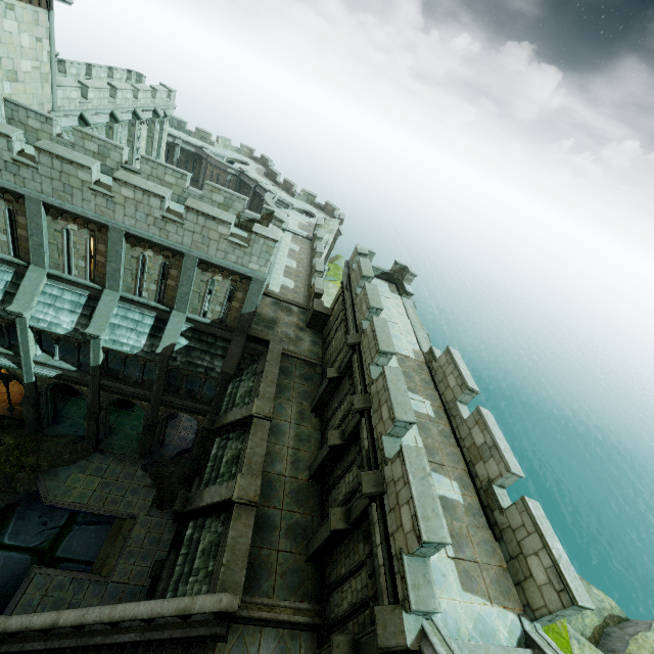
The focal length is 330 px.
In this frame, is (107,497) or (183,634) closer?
(183,634)

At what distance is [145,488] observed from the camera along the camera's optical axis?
19938 millimetres

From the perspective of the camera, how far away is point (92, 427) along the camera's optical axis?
19.3m

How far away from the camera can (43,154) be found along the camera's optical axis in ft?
41.3

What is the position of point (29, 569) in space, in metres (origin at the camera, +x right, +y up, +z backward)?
(-14.25, -11.61, -15.64)

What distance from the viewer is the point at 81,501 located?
18.2m

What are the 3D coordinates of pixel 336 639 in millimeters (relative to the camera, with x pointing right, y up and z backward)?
(225, -7231, -7574)

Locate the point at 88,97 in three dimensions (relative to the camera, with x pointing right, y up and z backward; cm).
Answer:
(-1426, 1371, -1955)

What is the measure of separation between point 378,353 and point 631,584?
66410 mm

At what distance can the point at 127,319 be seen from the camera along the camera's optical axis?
16.6m

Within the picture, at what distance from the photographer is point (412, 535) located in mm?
6926

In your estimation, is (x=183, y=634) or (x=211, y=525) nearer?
(x=183, y=634)

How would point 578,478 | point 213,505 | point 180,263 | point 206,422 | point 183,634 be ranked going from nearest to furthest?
point 183,634 → point 213,505 → point 206,422 → point 180,263 → point 578,478

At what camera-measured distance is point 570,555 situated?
50.4 m

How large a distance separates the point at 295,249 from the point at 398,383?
23.7 m

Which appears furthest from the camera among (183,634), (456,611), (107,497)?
(107,497)

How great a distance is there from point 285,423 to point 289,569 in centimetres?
560

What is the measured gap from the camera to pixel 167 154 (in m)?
45.6

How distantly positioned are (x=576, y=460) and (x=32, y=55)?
3807 inches

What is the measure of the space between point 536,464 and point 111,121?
230 ft

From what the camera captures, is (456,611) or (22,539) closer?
(456,611)

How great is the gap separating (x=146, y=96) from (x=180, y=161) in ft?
71.1

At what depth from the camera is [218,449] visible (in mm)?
14156
